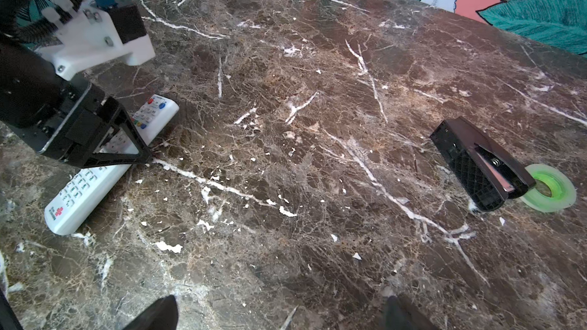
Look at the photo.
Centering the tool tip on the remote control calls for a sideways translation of 22 centimetres to the left.
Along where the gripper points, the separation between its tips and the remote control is 14 centimetres.
